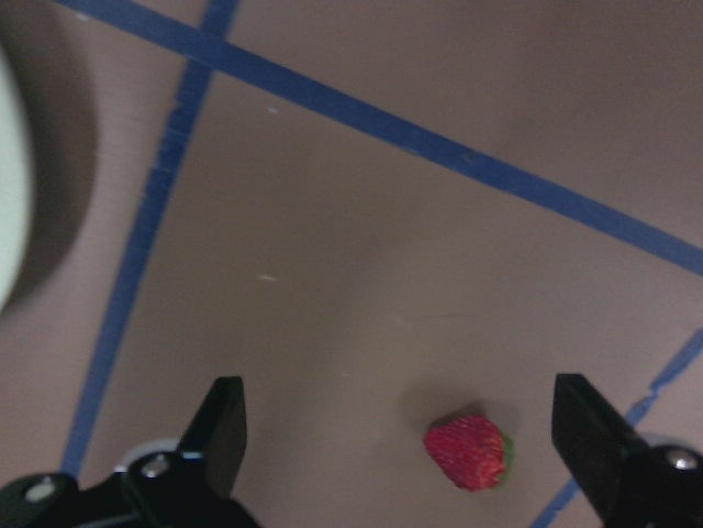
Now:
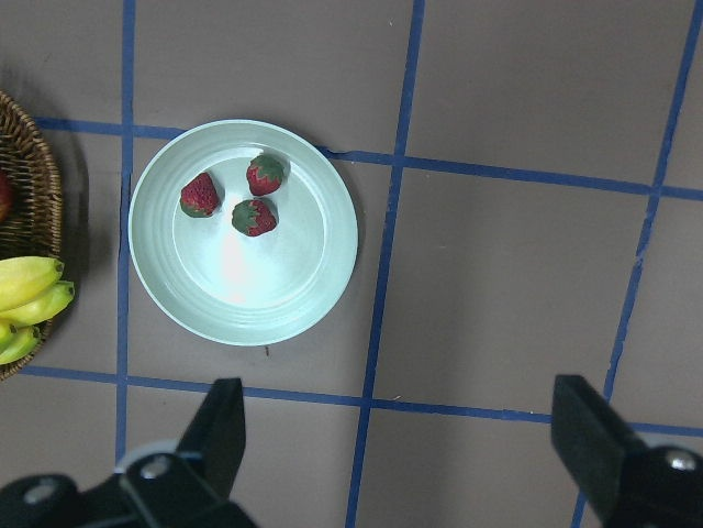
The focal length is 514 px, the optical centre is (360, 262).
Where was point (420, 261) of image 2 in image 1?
[211, 294]
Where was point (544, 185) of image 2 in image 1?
[531, 208]
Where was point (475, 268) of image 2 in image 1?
[329, 338]
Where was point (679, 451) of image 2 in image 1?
on the gripper
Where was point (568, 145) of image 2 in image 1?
[618, 134]
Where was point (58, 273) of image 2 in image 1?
out of view
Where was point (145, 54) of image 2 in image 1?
out of view
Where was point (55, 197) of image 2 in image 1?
out of view
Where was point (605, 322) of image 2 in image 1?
[549, 482]
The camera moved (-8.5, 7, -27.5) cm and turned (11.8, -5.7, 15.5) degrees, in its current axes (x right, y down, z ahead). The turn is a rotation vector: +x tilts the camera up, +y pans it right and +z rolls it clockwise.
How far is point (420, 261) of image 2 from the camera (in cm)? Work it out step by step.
Match in image 1: (211, 294)
Lens distortion: small
Corrected for the turn = (211, 294) rotated by (-11.8, 5.7, -15.5) degrees = (288, 433)
Disparity in y = 433 - 261 = 172 px
Pixels from centre = 433 - 262 = 171 px
Depth = (focal length · move down - pixels from centre · move ahead) / disparity = (514 · 7 - 171 · (-27.5)) / 172 = (3598 - (-4702.5)) / 172 = 8300.5 / 172 = 48.3 cm
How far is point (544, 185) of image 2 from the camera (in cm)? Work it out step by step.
Match in image 1: (531, 208)
Lens distortion: small
Corrected for the turn = (531, 208) rotated by (-11.8, 5.7, -15.5) degrees = (580, 261)
Disparity in y = 261 - 185 = 76 px
Pixels from centre = 261 - 262 = -1 px
Depth = (focal length · move down - pixels from centre · move ahead) / disparity = (514 · 7 - (-1) · (-27.5)) / 76 = (3598 - 27.5) / 76 = 3570.5 / 76 = 47.0 cm
